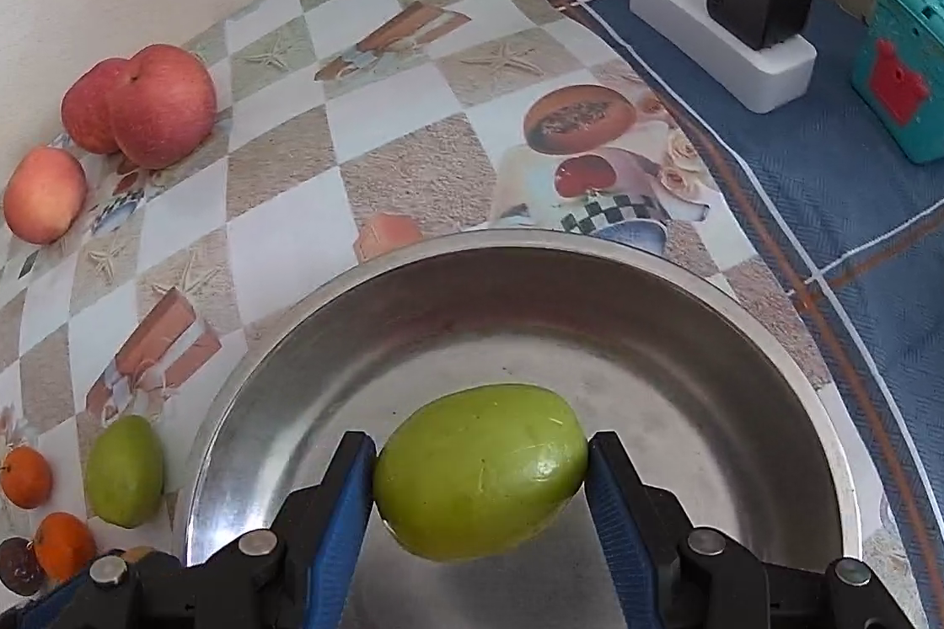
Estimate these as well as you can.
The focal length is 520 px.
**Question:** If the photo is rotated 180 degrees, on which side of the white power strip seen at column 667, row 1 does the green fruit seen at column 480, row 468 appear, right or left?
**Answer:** right

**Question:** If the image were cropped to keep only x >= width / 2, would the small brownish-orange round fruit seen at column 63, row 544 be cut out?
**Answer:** yes

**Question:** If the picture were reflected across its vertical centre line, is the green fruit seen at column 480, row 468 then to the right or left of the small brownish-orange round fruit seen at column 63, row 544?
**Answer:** left

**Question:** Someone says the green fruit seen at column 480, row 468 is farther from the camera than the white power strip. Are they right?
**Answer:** no

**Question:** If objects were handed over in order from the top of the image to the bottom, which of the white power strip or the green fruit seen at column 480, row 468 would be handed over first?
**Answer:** the white power strip

